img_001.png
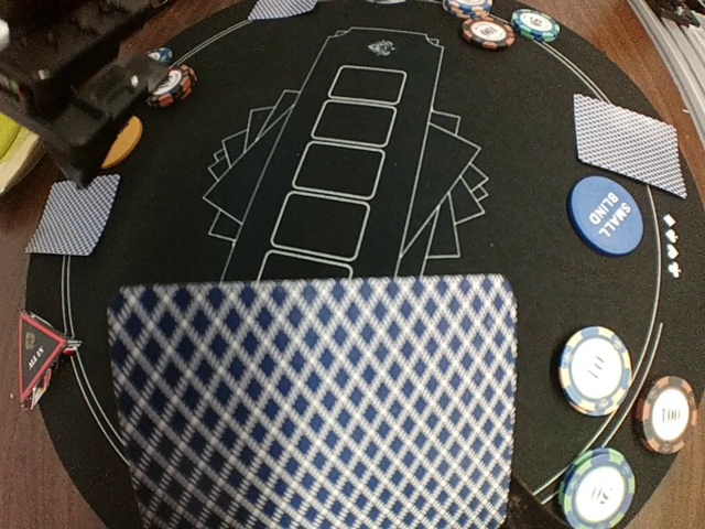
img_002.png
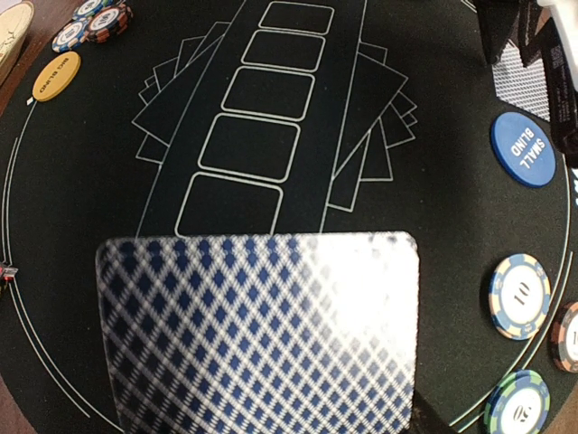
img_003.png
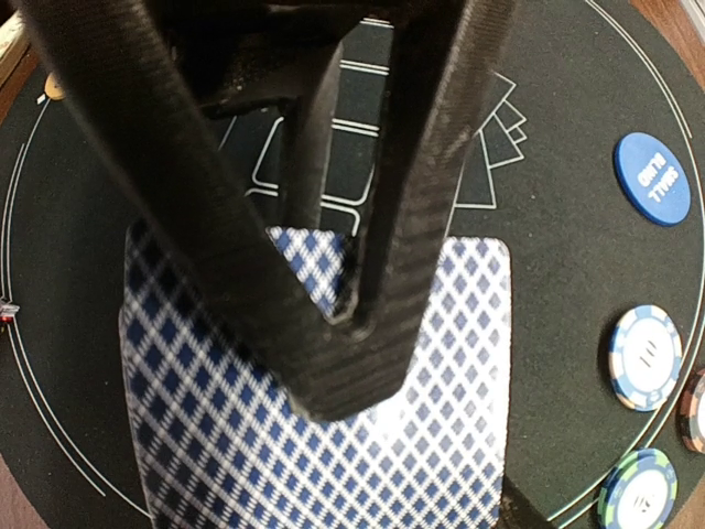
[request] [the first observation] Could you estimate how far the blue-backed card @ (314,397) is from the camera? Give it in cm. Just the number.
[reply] 4.6
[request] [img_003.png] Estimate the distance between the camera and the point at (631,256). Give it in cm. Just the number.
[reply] 13.0
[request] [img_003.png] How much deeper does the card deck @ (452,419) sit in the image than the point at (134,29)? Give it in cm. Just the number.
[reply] 3.7
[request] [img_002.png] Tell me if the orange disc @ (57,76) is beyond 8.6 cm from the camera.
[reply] yes
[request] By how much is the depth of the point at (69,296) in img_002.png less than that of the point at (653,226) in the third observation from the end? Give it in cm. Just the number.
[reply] 4.4
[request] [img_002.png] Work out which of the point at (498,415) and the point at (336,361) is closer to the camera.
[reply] point at (336,361)
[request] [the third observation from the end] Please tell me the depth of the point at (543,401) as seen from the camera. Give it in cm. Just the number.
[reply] 14.9
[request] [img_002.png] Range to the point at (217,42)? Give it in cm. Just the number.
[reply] 16.6
